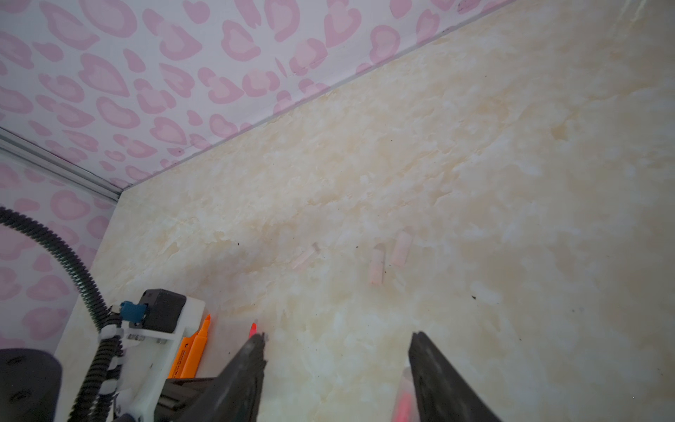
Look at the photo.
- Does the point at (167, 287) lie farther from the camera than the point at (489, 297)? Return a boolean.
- true
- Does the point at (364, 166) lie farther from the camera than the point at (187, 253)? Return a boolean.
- false
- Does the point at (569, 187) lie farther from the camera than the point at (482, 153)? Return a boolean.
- false
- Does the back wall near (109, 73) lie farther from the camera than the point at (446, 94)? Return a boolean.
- true
